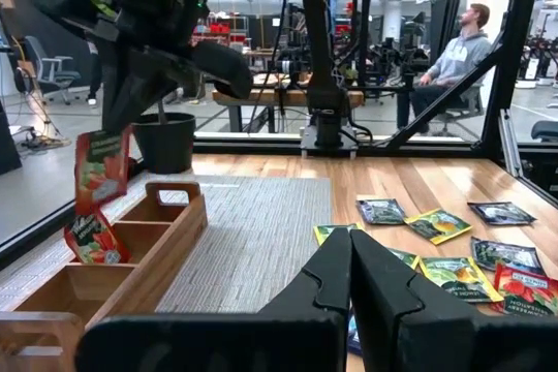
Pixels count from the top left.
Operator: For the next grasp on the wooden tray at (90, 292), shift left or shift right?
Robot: To bring the tool in line with the wooden tray at (90, 292), nudge it left.
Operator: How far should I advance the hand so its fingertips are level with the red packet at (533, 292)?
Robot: The approach depth from the fingertips to the red packet at (533, 292) is about 0.187 m.
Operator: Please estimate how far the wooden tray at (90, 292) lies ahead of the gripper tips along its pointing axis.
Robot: Projected onto the approach axis, the distance from the fingertips to the wooden tray at (90, 292) comes to 0.156 m.
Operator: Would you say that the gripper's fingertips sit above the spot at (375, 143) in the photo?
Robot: No.
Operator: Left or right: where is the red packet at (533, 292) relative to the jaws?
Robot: With the gripper as reference, the red packet at (533, 292) sits to the right.
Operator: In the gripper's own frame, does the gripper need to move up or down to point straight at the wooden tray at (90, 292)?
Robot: In the gripper's own frame, the vertical direction toward the wooden tray at (90, 292) is down.
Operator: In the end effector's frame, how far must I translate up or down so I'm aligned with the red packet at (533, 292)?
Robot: The up/down move of the end effector in its own frame that lines it up with the red packet at (533, 292) is 0.161 m down.
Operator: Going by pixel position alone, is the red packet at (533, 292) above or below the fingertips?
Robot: The red packet at (533, 292) appears below the fingertips in the image.
